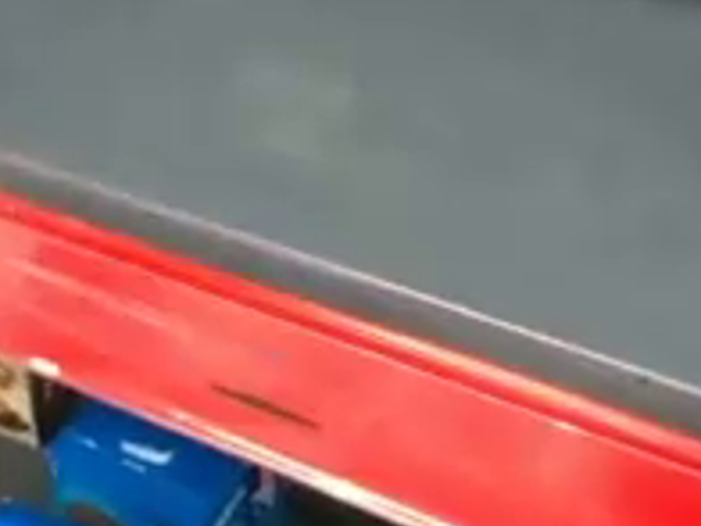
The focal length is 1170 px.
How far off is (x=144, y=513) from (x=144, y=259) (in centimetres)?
32.5

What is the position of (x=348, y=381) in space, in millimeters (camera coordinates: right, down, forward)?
(-1, 25, 246)

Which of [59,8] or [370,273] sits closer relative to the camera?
[370,273]

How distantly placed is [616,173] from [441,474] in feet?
0.269

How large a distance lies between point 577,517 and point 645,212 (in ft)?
0.235

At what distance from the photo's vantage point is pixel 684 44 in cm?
31.5

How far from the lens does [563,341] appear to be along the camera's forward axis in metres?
0.236

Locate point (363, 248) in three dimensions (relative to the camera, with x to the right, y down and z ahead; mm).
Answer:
(2, -3, 257)

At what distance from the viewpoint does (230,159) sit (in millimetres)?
281

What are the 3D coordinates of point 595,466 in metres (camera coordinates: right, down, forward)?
(0.047, 0.040, 0.228)

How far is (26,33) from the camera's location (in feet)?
1.055

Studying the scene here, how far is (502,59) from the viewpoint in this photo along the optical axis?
31.1 cm

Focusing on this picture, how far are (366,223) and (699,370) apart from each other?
0.252 ft

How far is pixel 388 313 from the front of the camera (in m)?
0.247

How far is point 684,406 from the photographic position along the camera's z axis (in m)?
0.226

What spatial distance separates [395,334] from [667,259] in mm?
60

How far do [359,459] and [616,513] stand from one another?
54mm

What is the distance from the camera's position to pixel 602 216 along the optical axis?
0.868ft

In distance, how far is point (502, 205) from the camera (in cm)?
26.7
